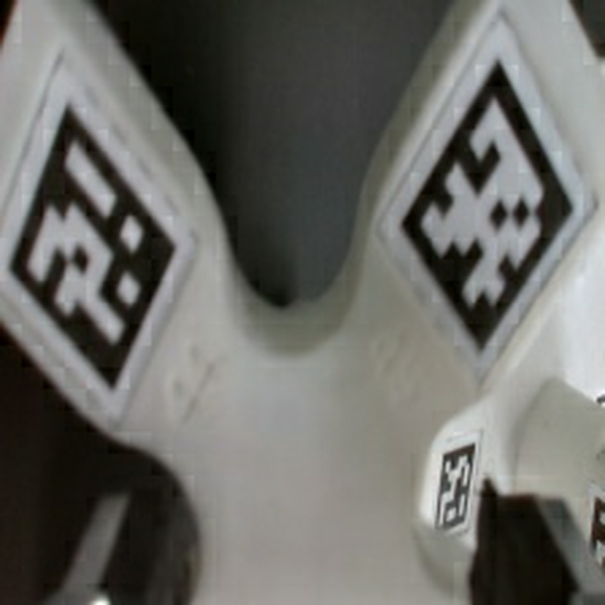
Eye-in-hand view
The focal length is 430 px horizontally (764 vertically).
What's the distance to the point at [203, 317] from the camera position?

6.7 cm from the camera.

Given 12 cm, is the point at [522, 31] nearer the camera than that? Yes or no?

Yes.

The point at [411, 158] is less than 8 cm from camera, true? Yes or no?

Yes.

Is the point at [276, 49] set back farther from the camera than the point at [103, 401]? Yes or no?

Yes.

I want to know how far the point at [576, 217] is from the camera.

About 6.9 cm.

Looking at this photo, what's the depth of the point at [76, 314]?

6.5 cm from the camera.

